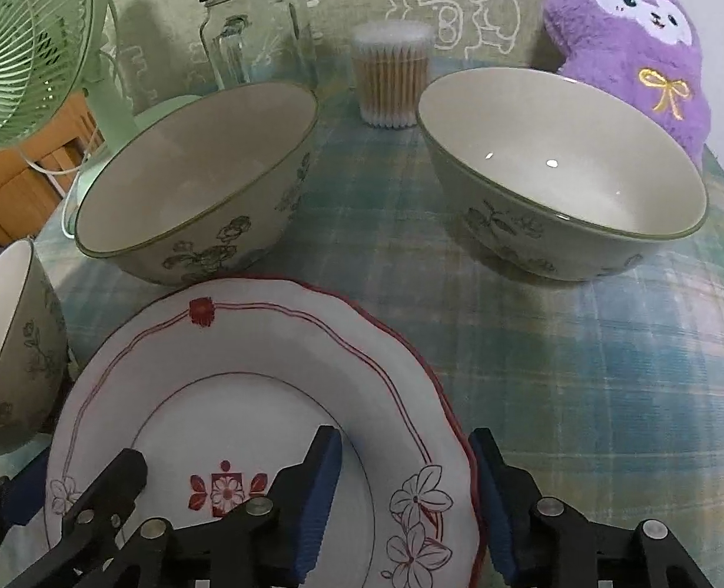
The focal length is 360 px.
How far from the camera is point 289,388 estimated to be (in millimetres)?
132

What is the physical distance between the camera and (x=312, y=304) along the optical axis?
0.131 m

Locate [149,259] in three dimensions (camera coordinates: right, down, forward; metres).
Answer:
(-0.077, -0.015, 0.116)

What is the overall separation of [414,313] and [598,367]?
8.5 centimetres

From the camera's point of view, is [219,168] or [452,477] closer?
[452,477]

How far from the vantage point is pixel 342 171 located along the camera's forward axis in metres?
0.219

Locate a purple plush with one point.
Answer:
[636,31]

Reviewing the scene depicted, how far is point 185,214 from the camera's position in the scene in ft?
0.588

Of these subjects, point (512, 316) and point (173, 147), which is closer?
point (512, 316)

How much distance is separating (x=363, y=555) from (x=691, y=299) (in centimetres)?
20.5

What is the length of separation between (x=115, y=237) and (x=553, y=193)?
8.29 inches

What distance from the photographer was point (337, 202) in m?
0.202

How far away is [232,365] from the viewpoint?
5.44 inches

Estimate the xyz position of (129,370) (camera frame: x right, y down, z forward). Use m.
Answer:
(-0.102, 0.029, 0.132)

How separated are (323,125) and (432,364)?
8.15 inches

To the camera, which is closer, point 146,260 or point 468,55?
point 146,260

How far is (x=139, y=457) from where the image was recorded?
119mm

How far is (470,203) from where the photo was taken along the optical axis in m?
0.116

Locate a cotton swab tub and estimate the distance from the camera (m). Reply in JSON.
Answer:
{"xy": [391, 75], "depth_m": 0.211}
